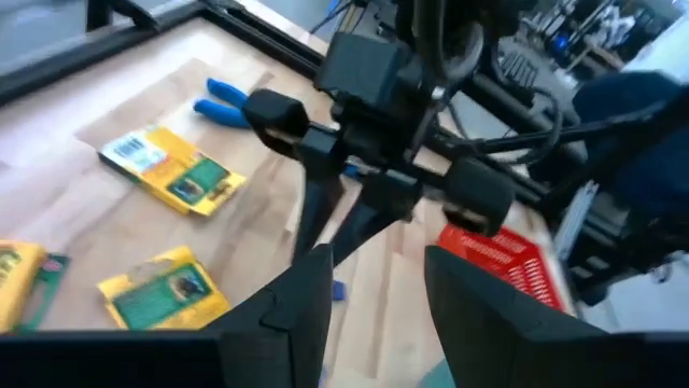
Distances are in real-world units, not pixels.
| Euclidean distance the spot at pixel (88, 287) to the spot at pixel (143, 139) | 0.155 meters |
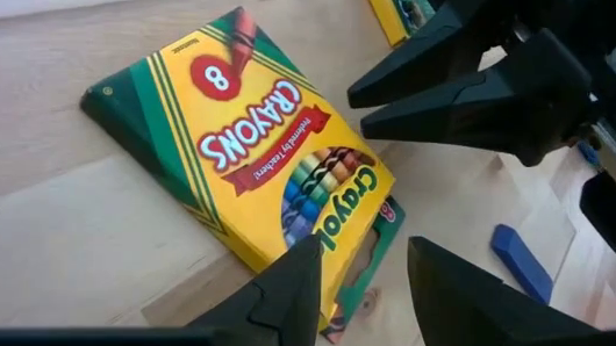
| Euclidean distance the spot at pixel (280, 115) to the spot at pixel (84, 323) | 0.089 meters |
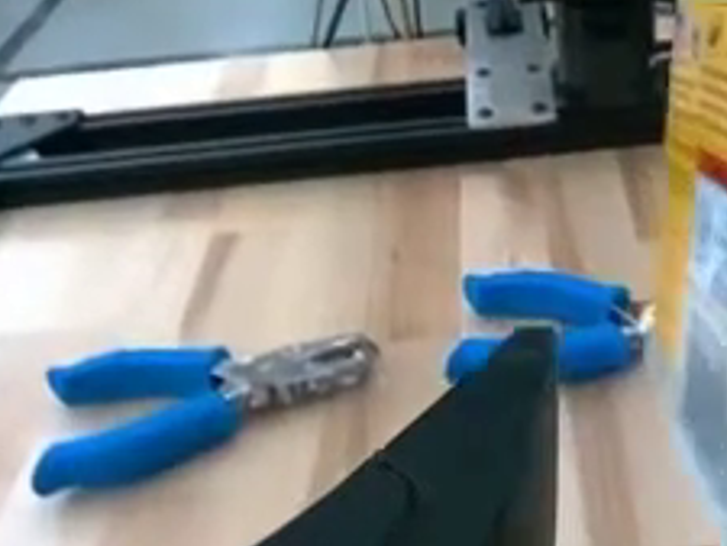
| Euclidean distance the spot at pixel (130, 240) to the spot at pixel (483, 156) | 0.194 meters |
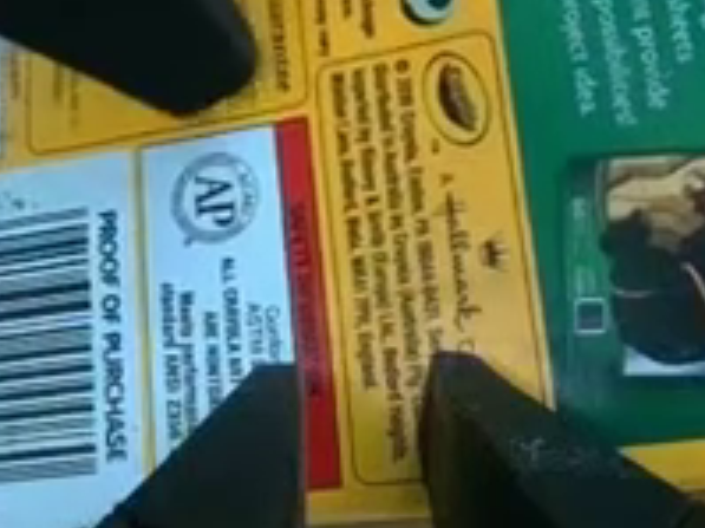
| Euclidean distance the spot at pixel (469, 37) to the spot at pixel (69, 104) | 0.044 meters |
